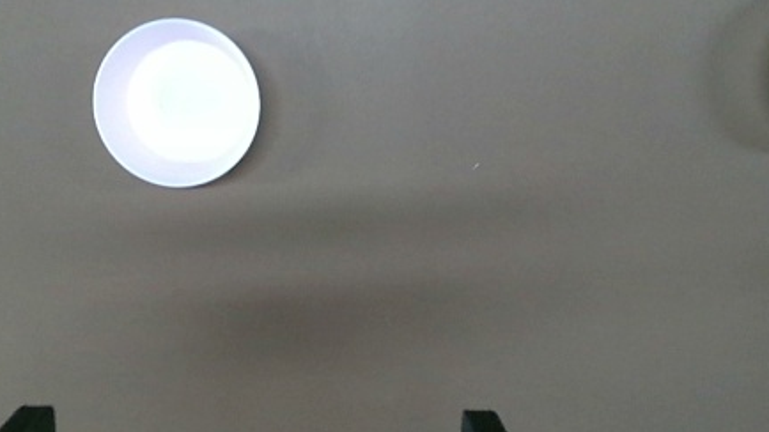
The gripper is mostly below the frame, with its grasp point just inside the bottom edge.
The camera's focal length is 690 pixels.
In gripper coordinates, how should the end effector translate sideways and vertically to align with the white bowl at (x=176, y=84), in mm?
Aligning the claw with the white bowl at (x=176, y=84) in the gripper frame takes 88 mm to the left and 91 mm up.

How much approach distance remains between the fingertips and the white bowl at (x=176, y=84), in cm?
36.5 cm in the pointing direction.

